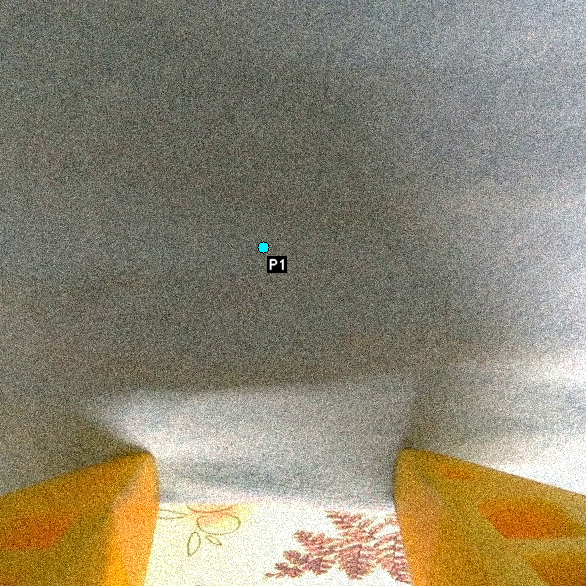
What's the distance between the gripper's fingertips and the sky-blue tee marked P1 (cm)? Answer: Roughly 4.8 cm.
